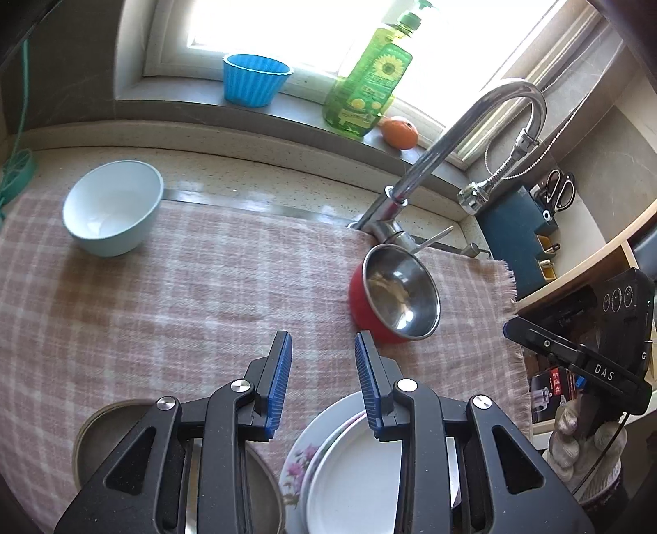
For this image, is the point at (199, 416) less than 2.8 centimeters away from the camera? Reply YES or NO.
NO
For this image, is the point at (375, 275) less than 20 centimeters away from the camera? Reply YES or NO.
NO
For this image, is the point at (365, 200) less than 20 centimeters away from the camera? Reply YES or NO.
NO
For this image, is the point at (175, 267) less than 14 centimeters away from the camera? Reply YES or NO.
NO
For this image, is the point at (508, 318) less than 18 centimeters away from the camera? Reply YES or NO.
NO
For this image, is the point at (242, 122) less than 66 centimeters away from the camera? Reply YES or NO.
YES
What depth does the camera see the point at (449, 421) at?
around 6.1 centimeters
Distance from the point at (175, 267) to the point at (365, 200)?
around 34.9 centimeters
